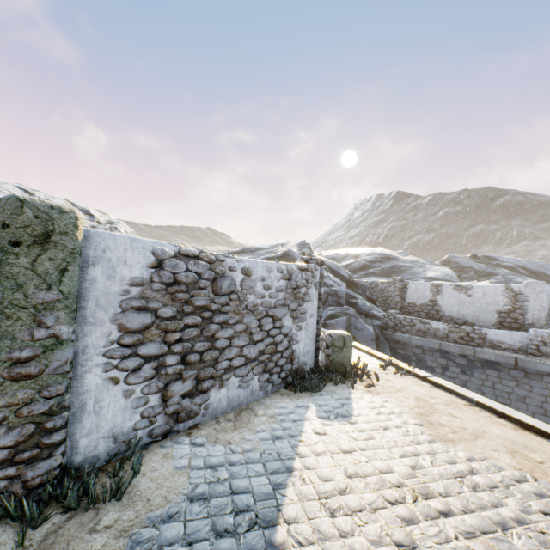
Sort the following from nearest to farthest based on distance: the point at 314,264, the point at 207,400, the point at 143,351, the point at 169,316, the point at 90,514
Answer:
the point at 90,514, the point at 143,351, the point at 169,316, the point at 207,400, the point at 314,264

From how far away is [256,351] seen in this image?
18.7 feet

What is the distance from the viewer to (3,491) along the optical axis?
275 cm

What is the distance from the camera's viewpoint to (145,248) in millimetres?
3898

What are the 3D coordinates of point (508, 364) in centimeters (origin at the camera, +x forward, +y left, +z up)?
(1177, -998, -384)

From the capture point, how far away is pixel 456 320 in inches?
563

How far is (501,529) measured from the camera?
2955 mm

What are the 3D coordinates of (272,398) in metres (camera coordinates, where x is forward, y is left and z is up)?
(5.90, 0.05, -2.65)

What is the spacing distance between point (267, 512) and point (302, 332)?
4.24 meters

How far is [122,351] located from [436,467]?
468cm

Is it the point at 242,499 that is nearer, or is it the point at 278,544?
the point at 278,544

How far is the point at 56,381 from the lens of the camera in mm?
3045

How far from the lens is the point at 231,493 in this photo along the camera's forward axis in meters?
3.22

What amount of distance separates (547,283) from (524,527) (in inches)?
1458

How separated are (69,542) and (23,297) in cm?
235

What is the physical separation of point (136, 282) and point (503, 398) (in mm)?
14887

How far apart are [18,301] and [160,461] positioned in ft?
8.66

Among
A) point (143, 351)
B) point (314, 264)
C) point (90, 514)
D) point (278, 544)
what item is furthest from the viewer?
point (314, 264)

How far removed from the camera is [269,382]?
6062mm

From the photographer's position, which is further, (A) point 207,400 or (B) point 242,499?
(A) point 207,400

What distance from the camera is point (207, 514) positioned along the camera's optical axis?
9.57 ft

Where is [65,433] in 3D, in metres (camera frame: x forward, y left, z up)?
(3.17, 2.41, -1.83)

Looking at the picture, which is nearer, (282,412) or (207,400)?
(207,400)
